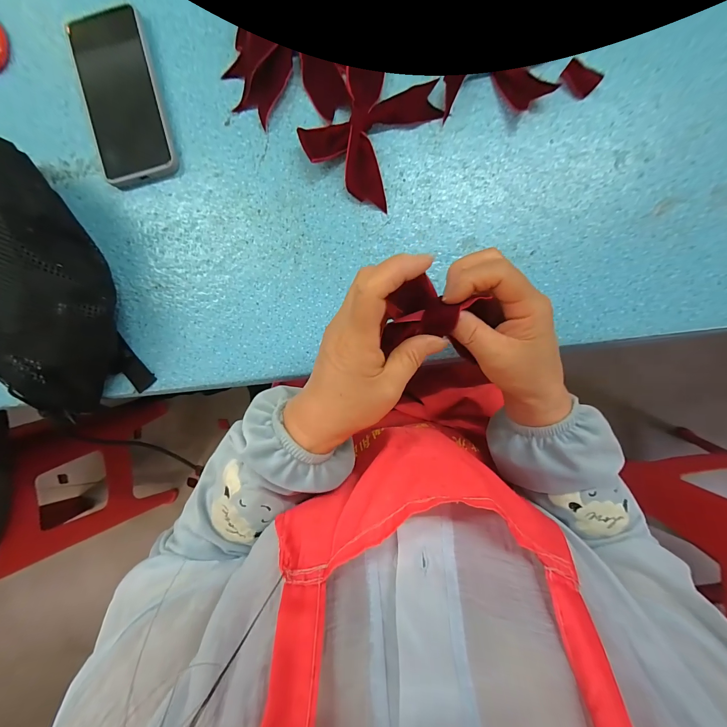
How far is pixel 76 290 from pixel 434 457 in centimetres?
33.4

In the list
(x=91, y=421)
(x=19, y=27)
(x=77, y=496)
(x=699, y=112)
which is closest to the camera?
(x=699, y=112)

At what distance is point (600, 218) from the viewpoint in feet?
0.99

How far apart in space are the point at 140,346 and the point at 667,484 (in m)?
1.08

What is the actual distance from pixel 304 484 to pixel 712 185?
45.1cm

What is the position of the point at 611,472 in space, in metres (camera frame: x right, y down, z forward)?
(0.213, 0.094, 0.270)

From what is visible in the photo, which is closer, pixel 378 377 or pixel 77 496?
pixel 378 377

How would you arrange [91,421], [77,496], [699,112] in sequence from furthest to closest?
[77,496] → [91,421] → [699,112]

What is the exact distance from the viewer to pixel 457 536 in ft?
0.68

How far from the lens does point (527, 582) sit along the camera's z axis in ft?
0.61

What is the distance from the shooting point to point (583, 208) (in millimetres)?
304

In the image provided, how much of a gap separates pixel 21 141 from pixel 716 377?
165.7cm

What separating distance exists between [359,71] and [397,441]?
347mm

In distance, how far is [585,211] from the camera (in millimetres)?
304

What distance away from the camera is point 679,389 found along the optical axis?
106.8 cm

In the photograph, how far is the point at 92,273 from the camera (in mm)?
286

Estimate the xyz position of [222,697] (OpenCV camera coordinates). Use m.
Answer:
(-0.069, 0.164, 0.155)

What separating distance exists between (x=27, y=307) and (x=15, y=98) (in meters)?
0.26

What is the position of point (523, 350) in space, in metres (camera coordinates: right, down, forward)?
(0.110, -0.009, 0.217)

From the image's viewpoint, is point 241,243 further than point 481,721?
Yes

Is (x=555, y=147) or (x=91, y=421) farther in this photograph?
(x=91, y=421)

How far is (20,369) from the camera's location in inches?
10.96

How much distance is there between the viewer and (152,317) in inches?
13.26
